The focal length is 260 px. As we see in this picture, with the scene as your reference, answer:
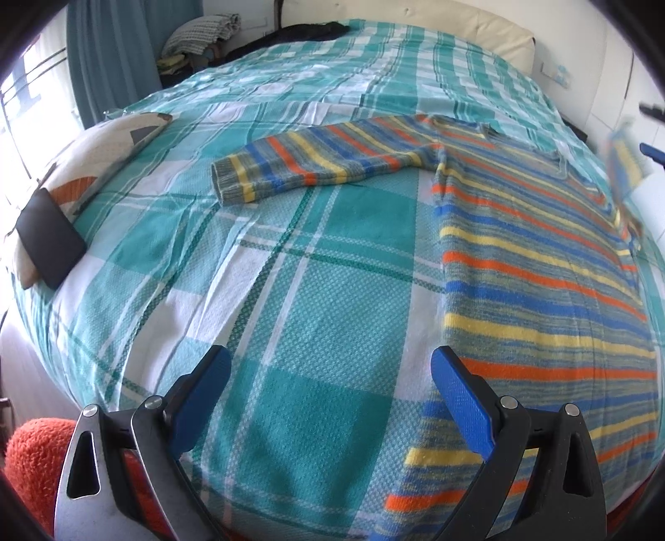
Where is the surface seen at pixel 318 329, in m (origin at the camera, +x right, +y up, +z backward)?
(-0.006, -0.031, -0.148)

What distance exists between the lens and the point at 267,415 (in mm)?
120

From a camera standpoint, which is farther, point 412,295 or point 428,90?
point 428,90

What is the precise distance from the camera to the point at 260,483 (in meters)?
0.101

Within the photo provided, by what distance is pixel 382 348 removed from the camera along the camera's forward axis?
14.1cm

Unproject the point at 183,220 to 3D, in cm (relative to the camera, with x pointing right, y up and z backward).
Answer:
(-12.9, 4.9, -19.7)

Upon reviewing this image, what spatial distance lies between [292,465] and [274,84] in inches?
25.11

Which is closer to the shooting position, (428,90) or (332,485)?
(332,485)

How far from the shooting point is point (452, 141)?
11.22 inches

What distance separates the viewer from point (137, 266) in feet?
0.559

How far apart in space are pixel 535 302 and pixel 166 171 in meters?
0.408

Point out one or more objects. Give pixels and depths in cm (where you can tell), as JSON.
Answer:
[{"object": "teal curtain", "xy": [108, 54]}, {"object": "patterned pillow", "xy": [96, 162]}, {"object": "small striped sweater", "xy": [536, 258], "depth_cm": 17.4}]

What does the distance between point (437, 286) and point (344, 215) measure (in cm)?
9.0

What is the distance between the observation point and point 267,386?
0.129m

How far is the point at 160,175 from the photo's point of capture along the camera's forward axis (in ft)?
0.832

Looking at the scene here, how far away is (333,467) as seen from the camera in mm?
107

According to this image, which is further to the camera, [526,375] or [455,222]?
[455,222]

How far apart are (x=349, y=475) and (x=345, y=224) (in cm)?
17.1
